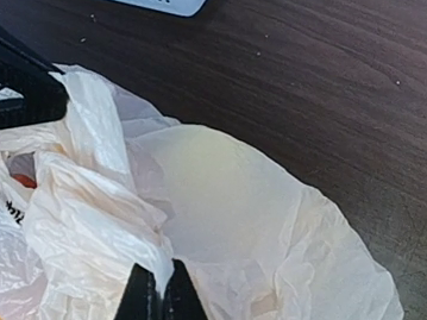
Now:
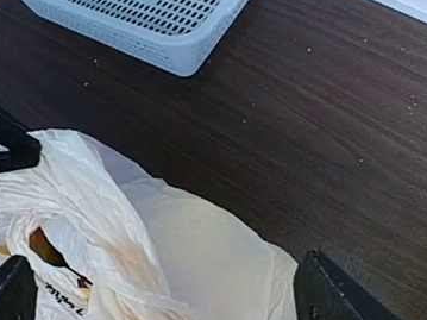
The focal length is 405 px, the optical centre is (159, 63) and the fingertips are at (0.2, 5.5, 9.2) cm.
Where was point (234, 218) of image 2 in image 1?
[250, 149]
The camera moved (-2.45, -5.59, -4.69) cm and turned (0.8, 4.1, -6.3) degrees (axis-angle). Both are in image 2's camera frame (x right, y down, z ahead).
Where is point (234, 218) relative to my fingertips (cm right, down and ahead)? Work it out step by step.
Match in image 1: (250, 149)
Lens distortion: too large to triangulate
Depth by eye: about 28.5 cm
Right of the camera: about 5.7 cm
Down from the camera: about 11.7 cm
Offset = (right, down, depth) - fingertips = (5.7, 11.7, 28.5) - (0.2, 5.5, 9.2) = (5.5, 6.2, 19.3) cm
Between the fingers? no
